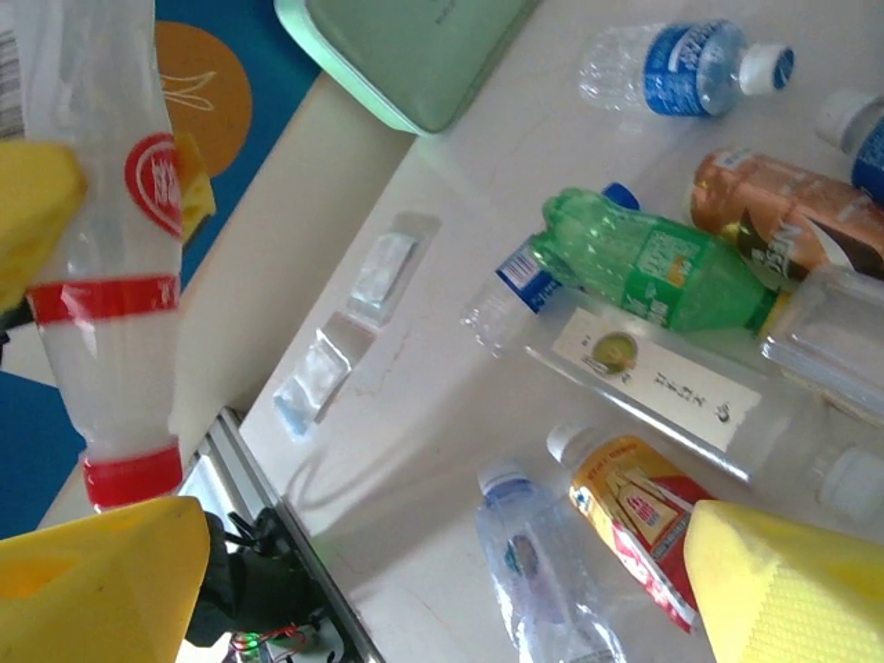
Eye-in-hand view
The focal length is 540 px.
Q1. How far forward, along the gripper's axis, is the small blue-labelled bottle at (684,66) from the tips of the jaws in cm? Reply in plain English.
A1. The forward offset of the small blue-labelled bottle at (684,66) from the gripper's fingertips along the gripper's axis is 35.4 cm.

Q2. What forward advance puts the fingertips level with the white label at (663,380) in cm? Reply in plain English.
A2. Only counting the approach direction, the white label at (663,380) is forward of the fingertip plane by 18.3 cm.

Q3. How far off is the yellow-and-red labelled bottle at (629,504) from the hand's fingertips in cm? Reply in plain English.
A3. The gap between the jaw tips and the yellow-and-red labelled bottle at (629,504) is about 21.5 cm.

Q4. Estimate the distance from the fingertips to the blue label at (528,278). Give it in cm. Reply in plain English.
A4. Distance from the fingertips to the blue label at (528,278): 31.8 cm.

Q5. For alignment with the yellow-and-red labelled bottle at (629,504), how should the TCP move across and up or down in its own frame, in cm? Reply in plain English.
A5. To center the yellow-and-red labelled bottle at (629,504) on the tool axis, the gripper moves 9.5 cm to the right and 13.2 cm down.

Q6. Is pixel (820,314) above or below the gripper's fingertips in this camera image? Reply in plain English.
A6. Pixel (820,314) appears above the gripper's fingertips in the camera image.

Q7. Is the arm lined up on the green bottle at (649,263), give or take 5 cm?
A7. no

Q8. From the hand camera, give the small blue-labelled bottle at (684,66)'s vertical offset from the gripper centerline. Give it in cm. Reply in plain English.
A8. For the arm to point straight at the small blue-labelled bottle at (684,66), its up/down shift in the gripper's own frame is 6.9 cm up.

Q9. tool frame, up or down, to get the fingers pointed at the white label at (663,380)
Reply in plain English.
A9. In the gripper's frame, the vertical direction toward the white label at (663,380) is down.

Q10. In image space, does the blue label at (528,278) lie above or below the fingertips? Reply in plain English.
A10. In the 2D image, the blue label at (528,278) is above the fingertips.

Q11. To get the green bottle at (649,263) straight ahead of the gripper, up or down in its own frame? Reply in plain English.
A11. In gripper coordinates, the vertical direction toward the green bottle at (649,263) is down.

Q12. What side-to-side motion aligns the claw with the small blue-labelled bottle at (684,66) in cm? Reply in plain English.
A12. The left-right offset of the small blue-labelled bottle at (684,66) with respect to the end effector is 16.7 cm to the right.

